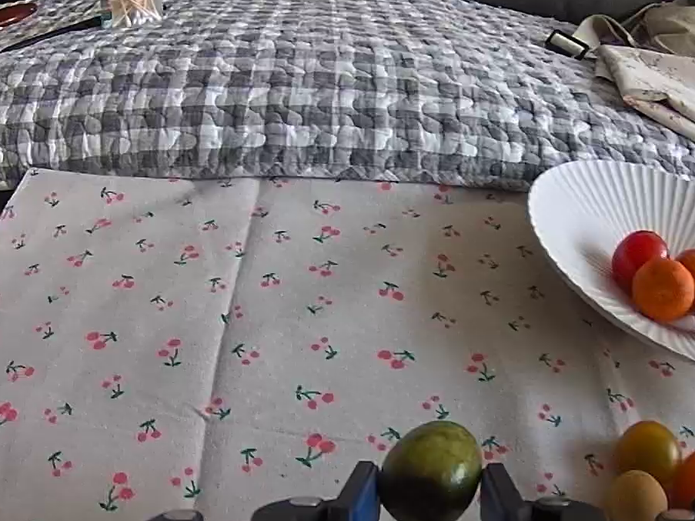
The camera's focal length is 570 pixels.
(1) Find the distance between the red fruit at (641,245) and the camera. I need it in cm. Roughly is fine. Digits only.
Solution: 33
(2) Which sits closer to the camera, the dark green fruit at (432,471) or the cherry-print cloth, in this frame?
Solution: dark green fruit
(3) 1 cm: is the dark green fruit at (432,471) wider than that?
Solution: Yes
